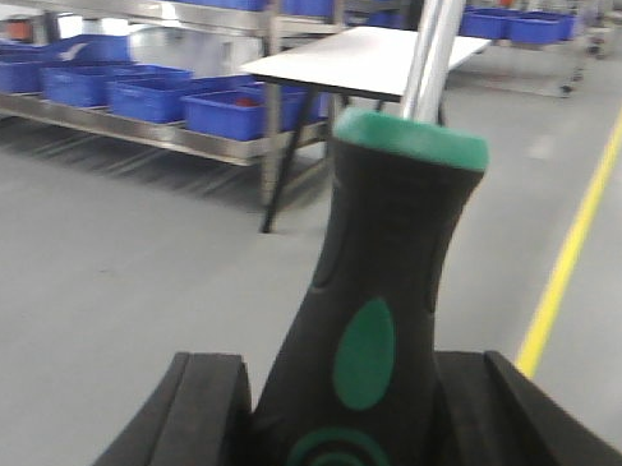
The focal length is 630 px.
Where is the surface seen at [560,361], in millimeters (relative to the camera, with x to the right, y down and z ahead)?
(760, 395, 1913)

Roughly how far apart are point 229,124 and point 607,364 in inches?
65.78

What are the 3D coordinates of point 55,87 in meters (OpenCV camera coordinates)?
(-1.227, -0.702, 3.115)

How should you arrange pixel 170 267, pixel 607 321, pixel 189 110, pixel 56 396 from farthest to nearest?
pixel 189 110
pixel 170 267
pixel 607 321
pixel 56 396

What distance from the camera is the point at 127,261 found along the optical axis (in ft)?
7.951

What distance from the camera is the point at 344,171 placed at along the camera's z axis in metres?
0.097

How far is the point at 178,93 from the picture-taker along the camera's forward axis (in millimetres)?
2879

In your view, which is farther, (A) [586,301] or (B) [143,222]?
(B) [143,222]

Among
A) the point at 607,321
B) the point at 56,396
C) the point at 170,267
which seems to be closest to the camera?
the point at 56,396

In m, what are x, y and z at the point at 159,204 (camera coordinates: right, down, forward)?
(-0.682, -0.126, 2.877)

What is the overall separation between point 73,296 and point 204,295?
442 mm

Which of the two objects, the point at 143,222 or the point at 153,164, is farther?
the point at 153,164

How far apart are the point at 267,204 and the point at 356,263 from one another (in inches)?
108.34

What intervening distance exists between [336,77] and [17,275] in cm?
134.2

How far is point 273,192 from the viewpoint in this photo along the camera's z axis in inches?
100.21

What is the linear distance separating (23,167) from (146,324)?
63.00 inches

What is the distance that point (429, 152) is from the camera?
9.2 centimetres

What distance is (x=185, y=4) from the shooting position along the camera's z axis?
2478mm

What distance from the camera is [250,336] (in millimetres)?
2009

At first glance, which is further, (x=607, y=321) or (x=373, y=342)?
(x=607, y=321)

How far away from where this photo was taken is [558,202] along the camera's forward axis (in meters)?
2.982

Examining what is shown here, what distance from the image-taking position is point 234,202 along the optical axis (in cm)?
291.6

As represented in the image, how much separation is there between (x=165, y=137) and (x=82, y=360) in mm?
1199
